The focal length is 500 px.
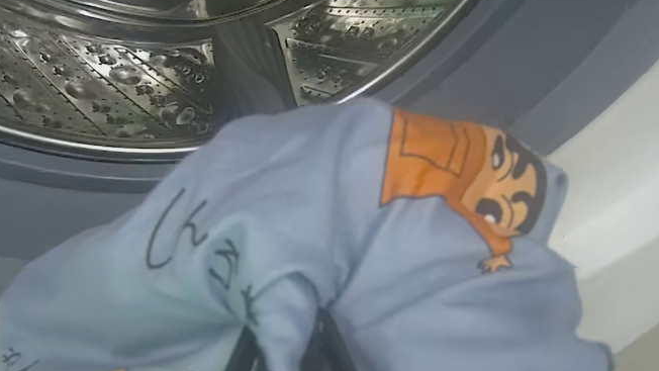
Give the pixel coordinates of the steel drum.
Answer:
(61, 32)

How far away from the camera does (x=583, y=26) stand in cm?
17.2

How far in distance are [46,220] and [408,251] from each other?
0.500 feet

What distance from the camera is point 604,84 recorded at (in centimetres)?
16.3

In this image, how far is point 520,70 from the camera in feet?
0.638

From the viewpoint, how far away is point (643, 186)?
0.201 m

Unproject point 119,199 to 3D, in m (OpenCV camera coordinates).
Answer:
(-0.093, 0.006, 0.217)

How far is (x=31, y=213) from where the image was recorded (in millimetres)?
183

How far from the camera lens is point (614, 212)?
0.211m

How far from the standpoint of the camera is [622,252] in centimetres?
22.8

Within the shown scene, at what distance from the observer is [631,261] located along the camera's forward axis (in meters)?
0.234

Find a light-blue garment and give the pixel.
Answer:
[304, 235]

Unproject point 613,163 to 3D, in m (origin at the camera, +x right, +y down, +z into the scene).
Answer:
(0.104, -0.008, 0.188)
